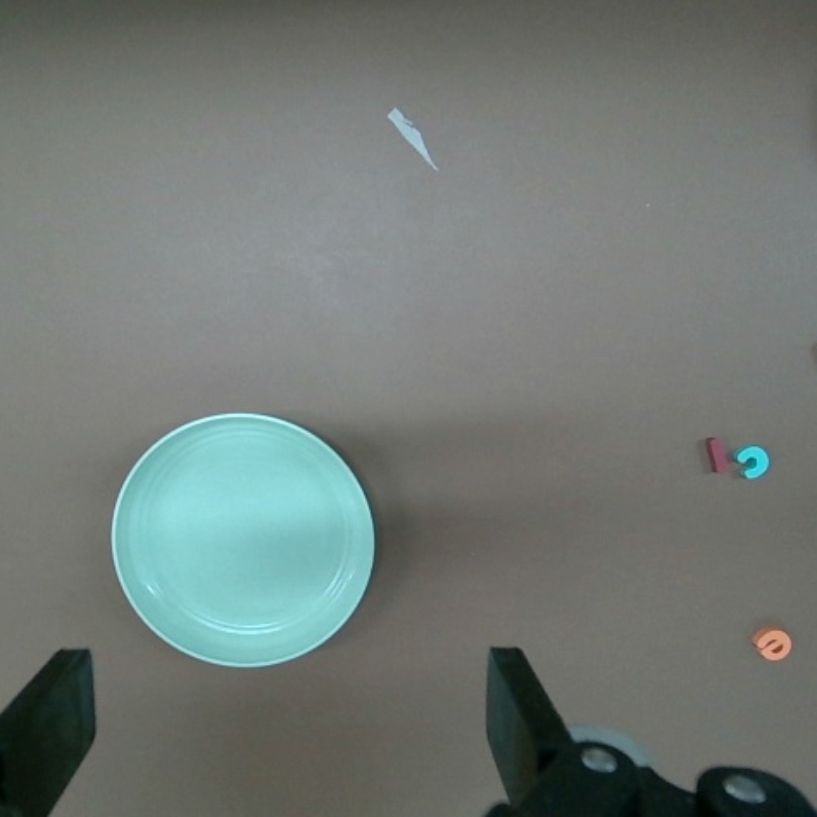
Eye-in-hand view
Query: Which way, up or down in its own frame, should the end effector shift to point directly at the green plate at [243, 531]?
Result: Down
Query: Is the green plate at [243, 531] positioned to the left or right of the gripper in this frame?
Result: Left
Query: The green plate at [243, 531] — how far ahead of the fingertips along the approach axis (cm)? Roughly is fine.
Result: 35 centimetres
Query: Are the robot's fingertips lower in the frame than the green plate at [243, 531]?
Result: Yes
